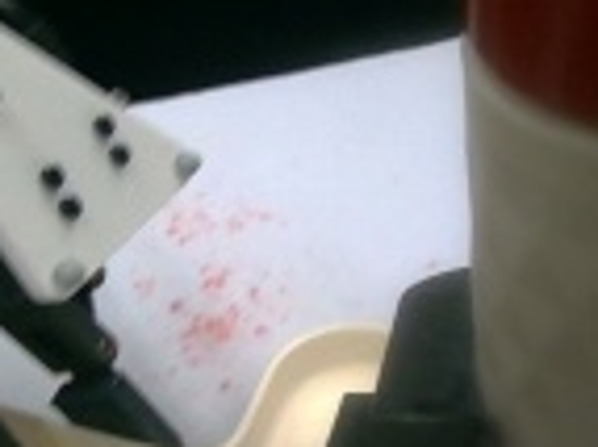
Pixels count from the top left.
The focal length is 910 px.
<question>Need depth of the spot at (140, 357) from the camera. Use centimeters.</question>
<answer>34.7 cm</answer>
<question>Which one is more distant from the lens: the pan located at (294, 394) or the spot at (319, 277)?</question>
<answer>the spot at (319, 277)</answer>
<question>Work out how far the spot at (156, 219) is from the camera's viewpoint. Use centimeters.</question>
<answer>42.5 cm</answer>
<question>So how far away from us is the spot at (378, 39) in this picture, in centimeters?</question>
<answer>134.2 cm</answer>
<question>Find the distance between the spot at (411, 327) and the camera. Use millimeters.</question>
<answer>91 mm</answer>
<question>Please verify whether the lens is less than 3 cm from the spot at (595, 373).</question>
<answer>no</answer>
